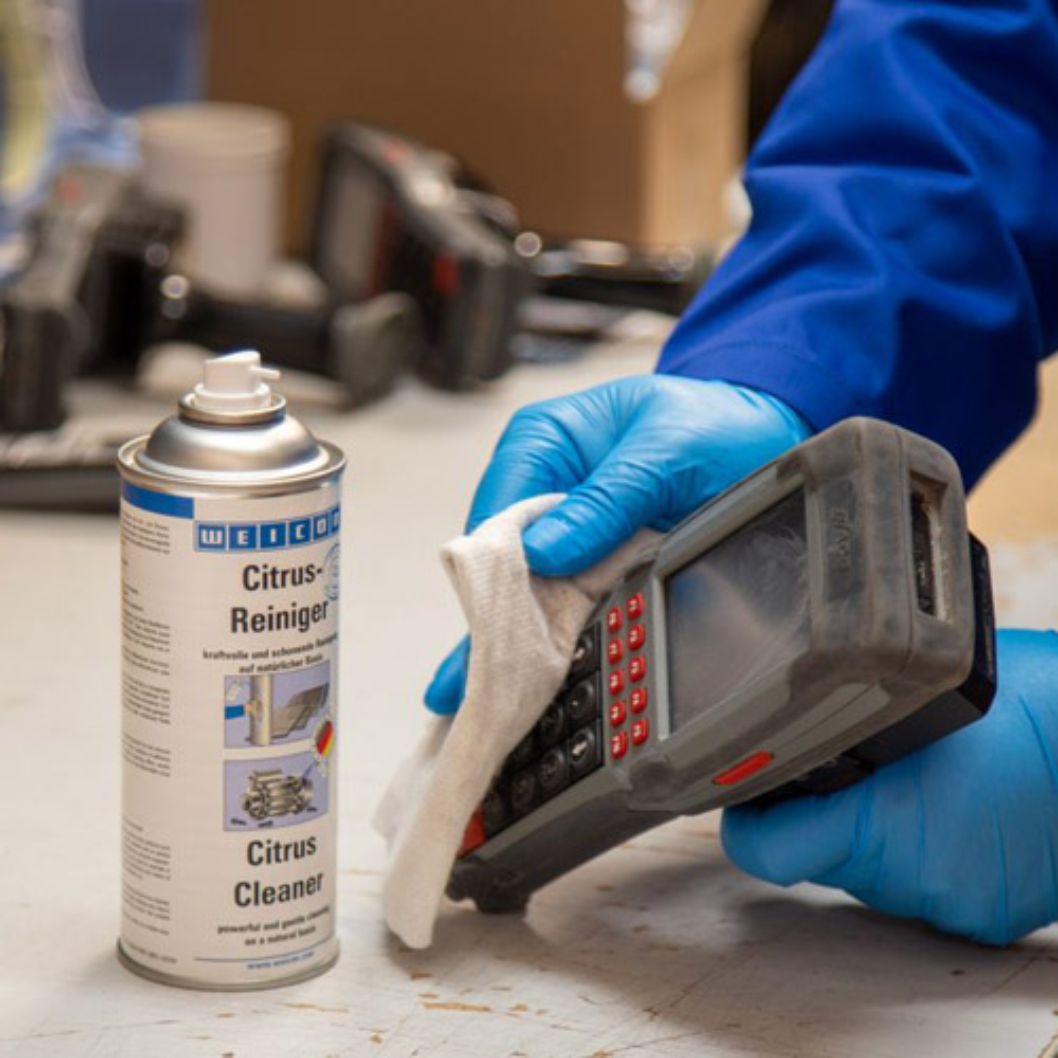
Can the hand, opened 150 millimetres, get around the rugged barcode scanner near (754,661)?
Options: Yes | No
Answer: Yes
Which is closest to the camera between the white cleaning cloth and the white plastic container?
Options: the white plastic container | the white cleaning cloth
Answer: the white cleaning cloth
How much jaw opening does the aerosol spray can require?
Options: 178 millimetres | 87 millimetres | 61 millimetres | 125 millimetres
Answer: 61 millimetres
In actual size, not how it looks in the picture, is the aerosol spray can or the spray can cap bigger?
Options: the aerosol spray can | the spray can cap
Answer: the aerosol spray can
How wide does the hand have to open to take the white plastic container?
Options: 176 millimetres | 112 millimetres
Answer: 112 millimetres
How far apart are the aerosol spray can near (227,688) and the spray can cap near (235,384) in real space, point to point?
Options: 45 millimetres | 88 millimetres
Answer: 88 millimetres
